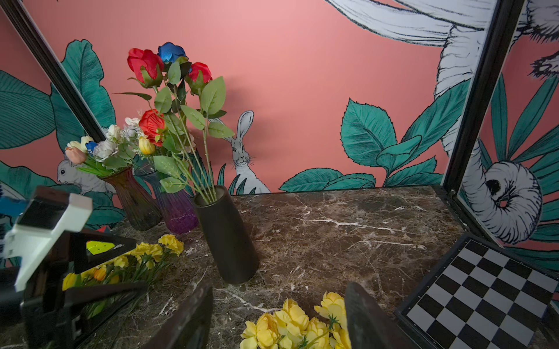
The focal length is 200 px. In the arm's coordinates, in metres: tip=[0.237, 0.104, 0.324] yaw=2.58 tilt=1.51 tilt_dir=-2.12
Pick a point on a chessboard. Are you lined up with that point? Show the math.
Chessboard: pixel (480, 302)
Spot straight below the gripper: below the image
Gap right in the image ≈ 0.277 m
Gap up in the image ≈ 0.123 m
Image right, in the arm's axes = (cos(yaw), sin(yaw)) = (cos(2.58), sin(2.58)) = (-0.846, 0.533)
Image up, in the arm's axes = (-sin(yaw), cos(yaw)) = (-0.533, -0.846)
Move = gap right × image right + gap up × image up = 0.277 × (-0.846, 0.533) + 0.123 × (-0.533, -0.846) = (-0.300, 0.044) m
Goal = tip + move = (0.237, 0.104) + (-0.300, 0.044) = (-0.063, 0.148) m
Distance to move = √((-0.300)² + 0.044²) = 0.303 m
Lined up (within 0.02 m)? 0.303 ≥ 0.02, so no
